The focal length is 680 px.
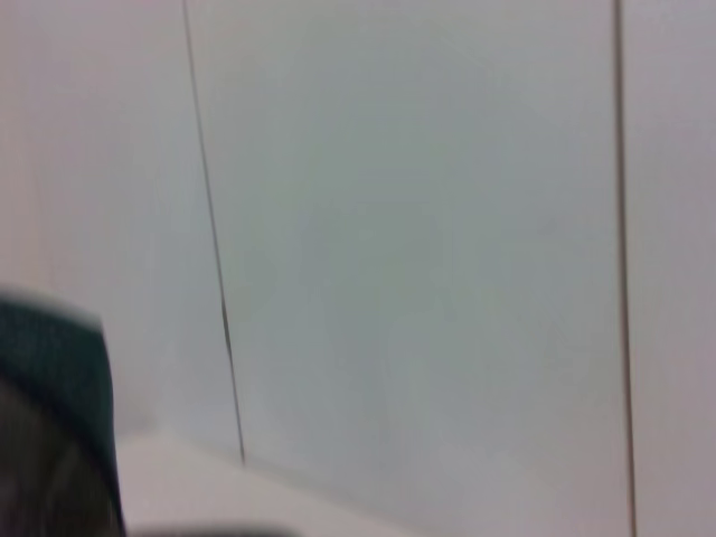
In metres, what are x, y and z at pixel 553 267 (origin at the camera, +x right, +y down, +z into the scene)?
(0.104, -0.001, 0.378)

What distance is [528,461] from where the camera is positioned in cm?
41.0

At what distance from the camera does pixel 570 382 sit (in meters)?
0.383

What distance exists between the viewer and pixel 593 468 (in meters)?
0.381

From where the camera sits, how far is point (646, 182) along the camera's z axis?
33.3 cm

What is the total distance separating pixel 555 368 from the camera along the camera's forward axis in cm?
38.8

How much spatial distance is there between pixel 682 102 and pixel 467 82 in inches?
4.79

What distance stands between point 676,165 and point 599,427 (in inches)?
5.78

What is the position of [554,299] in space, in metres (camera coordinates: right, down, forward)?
(0.106, 0.016, 0.381)

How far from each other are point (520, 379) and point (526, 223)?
0.095 meters

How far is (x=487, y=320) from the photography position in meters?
0.415

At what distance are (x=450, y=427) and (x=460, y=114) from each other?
0.203m

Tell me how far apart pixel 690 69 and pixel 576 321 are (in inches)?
5.47

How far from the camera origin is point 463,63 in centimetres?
39.3

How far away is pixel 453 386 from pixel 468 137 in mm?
160

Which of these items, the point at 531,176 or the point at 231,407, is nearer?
the point at 531,176

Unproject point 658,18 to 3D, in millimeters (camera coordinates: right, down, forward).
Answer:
(134, -115, 314)

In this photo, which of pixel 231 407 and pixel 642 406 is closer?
pixel 642 406

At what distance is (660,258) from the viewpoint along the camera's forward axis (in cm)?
33.6

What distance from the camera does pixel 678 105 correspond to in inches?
12.44
